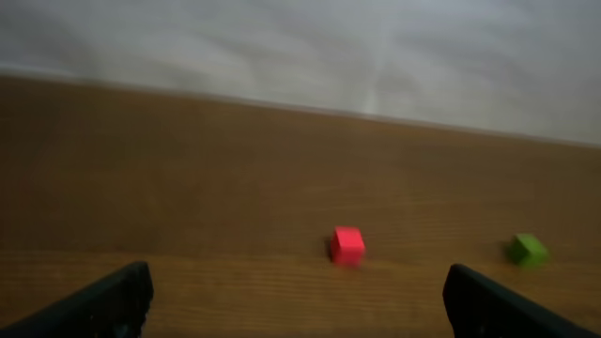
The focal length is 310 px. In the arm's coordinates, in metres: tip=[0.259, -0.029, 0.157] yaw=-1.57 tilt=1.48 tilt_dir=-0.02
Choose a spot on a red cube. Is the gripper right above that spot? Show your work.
Red cube: at (347, 240)
Going straight down, the gripper lands: below the image
Gap right in the image ≈ 0.070 m
Gap up in the image ≈ 0.165 m
Image right, in the arm's axes = (cos(yaw), sin(yaw)) = (cos(-1.57), sin(-1.57)) = (0.001, -1.000)
Image up, in the arm's axes = (-sin(yaw), cos(yaw)) = (1.000, 0.001)
Move = gap right × image right + gap up × image up = 0.070 × (0.001, -1.000) + 0.165 × (1.000, 0.001) = (0.165, -0.070) m
New position = tip + move = (0.259, -0.029) + (0.165, -0.070) = (0.424, -0.099) m
Distance to move = √(0.165² + (-0.070)²) = 0.179 m
Lined up (within 0.02 m)? 0.179 ≥ 0.02, so no
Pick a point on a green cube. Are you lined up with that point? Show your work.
Green cube: at (527, 250)
Going straight down, the gripper lands: below the image
Gap right in the image ≈ 0.289 m
Gap up in the image ≈ 0.201 m
Image right, in the arm's axes = (cos(yaw), sin(yaw)) = (cos(-1.57), sin(-1.57)) = (0.001, -1.000)
Image up, in the arm's axes = (-sin(yaw), cos(yaw)) = (1.000, 0.001)
Move = gap right × image right + gap up × image up = 0.289 × (0.001, -1.000) + 0.201 × (1.000, 0.001) = (0.201, -0.289) m
New position = tip + move = (0.259, -0.029) + (0.201, -0.289) = (0.460, -0.318) m
Distance to move = √(0.201² + (-0.289)²) = 0.352 m
Lined up (within 0.02 m)? 0.352 ≥ 0.02, so no
